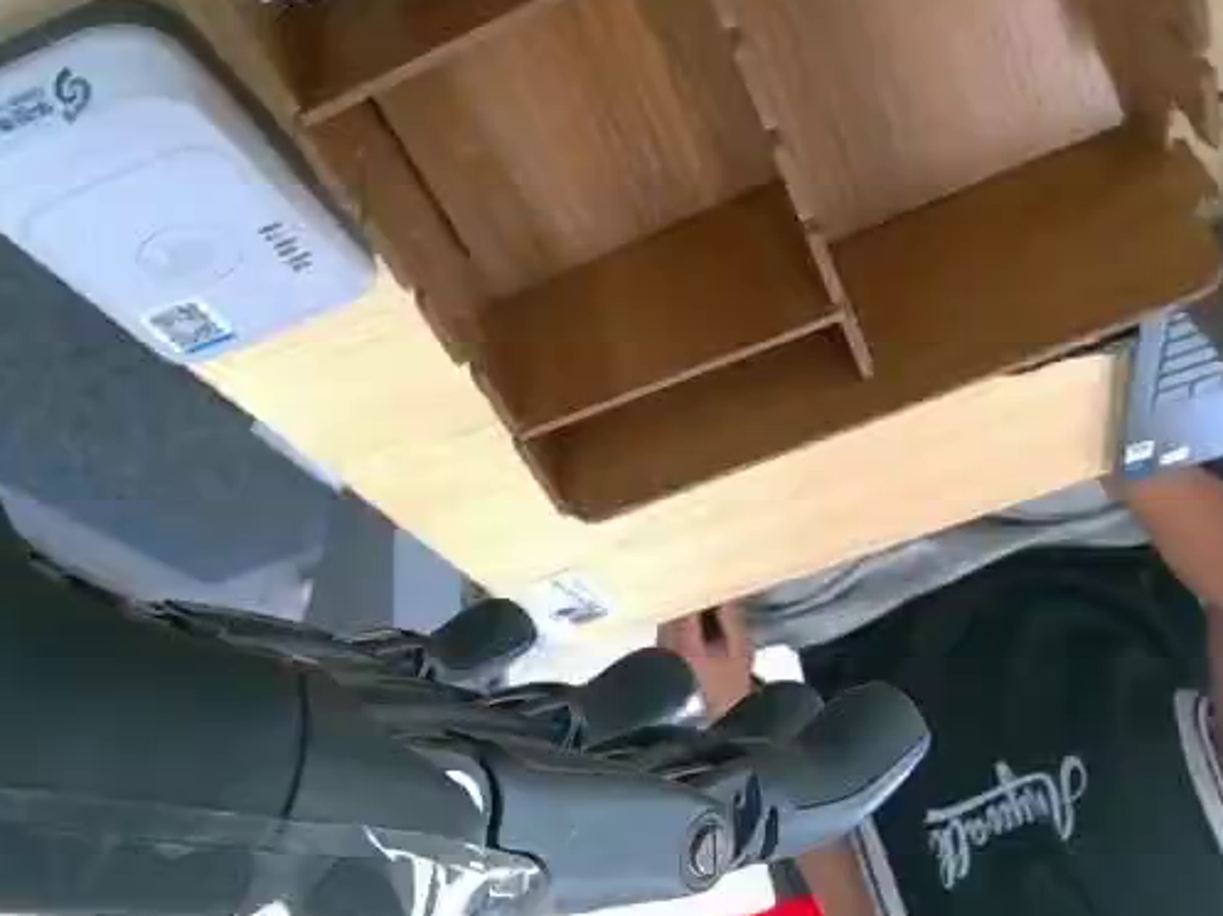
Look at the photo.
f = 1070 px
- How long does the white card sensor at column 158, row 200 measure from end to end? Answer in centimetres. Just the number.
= 12.2
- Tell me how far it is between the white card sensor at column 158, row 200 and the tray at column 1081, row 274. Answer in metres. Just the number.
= 0.261
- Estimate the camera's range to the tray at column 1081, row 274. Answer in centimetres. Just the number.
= 27.8
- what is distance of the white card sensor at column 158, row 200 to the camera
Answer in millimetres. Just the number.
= 311
